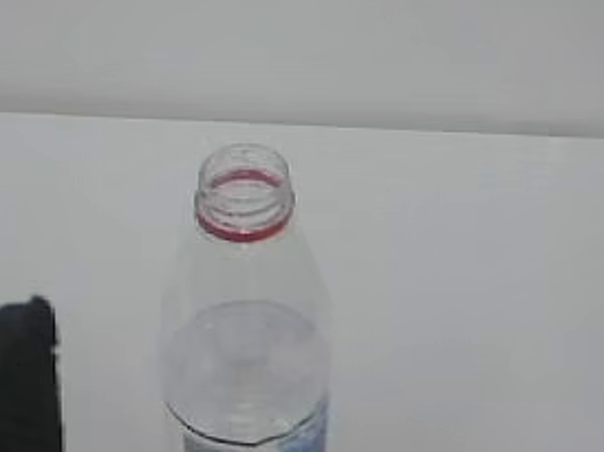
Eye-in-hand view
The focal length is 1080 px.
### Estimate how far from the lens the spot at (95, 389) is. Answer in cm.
~53.4 cm

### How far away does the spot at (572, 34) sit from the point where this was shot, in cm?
~63.8 cm

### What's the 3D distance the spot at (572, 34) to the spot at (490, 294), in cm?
~17.2 cm

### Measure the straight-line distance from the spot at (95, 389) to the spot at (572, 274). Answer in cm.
~25.9 cm

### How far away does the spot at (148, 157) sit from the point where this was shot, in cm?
~64.4 cm

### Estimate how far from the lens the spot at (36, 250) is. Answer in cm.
~59.3 cm

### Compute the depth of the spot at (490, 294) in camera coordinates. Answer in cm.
~58.4 cm

